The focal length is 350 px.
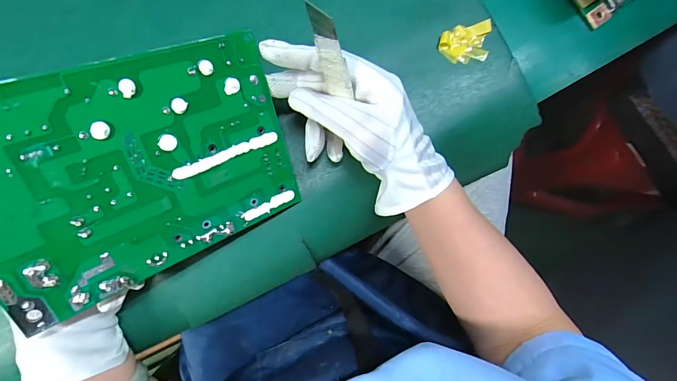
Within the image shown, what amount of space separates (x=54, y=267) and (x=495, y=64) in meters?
0.38

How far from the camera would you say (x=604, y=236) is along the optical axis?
38.42 inches

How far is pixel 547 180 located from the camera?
0.86 metres

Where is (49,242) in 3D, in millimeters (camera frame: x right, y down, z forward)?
(-170, 30, 207)

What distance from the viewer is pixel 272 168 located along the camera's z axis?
0.28 metres

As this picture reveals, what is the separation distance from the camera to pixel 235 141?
263mm

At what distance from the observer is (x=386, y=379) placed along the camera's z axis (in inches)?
11.84

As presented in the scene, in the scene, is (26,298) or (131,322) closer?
(26,298)

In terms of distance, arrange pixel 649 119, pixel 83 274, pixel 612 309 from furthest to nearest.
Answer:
pixel 612 309, pixel 649 119, pixel 83 274

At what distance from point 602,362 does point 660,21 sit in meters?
0.33

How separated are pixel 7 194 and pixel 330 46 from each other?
7.99 inches

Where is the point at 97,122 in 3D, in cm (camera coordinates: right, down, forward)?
(-14.4, -4.1, 20.9)

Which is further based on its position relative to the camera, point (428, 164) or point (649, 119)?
point (649, 119)

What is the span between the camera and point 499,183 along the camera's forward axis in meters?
0.45

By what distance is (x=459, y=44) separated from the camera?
332 mm

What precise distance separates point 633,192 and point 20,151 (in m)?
0.96

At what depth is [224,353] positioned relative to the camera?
1.315 ft

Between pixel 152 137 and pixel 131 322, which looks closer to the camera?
pixel 152 137

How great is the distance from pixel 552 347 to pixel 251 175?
279 mm

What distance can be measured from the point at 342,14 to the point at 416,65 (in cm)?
8.3

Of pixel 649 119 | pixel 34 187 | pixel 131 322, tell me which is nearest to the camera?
pixel 34 187

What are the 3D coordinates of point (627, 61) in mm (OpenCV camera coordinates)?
(495, -222, 607)

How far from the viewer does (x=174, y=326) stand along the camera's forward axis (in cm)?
31.5
